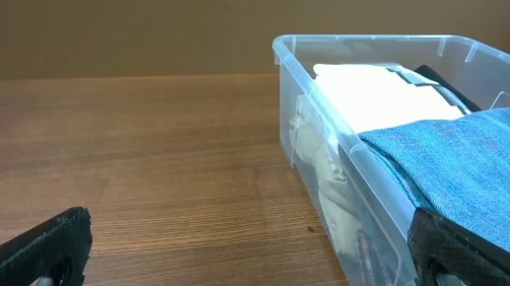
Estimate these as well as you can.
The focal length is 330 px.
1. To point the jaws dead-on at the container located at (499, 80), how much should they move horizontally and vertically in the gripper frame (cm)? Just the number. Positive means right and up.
[29.9, -7.3]
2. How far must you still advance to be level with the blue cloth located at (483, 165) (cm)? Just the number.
11.2
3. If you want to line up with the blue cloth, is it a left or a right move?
right
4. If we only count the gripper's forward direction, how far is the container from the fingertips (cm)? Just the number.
30.1
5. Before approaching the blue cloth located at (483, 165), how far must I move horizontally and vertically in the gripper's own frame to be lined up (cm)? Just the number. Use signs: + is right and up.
[15.7, -6.2]
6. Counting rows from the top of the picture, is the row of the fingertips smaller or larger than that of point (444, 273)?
smaller
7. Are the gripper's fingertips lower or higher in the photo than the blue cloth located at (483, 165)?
lower
